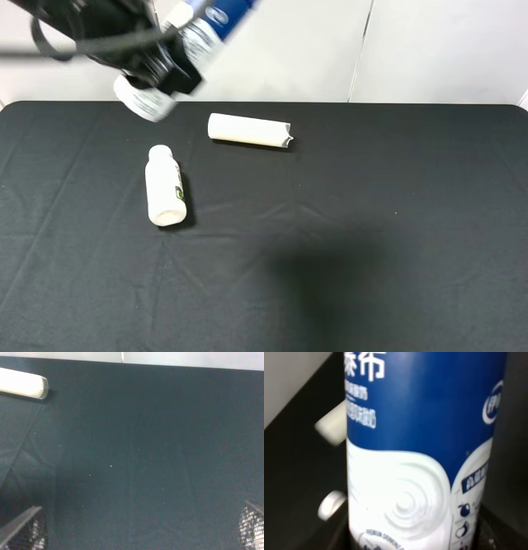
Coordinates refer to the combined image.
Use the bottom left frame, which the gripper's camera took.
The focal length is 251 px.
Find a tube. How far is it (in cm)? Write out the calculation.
Location: (22, 387)
Endpoints: (21, 395), (25, 372)
Span in the image = √((25 − 21)² + (395 − 372)²) = 23 px
True span ≈ 4.9 cm
Depth = focal length × true span / span in the image = 251 × 4.9 / 23 = 53.5 cm
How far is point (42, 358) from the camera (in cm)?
65.5
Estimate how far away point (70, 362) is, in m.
0.645
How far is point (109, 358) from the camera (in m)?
0.642
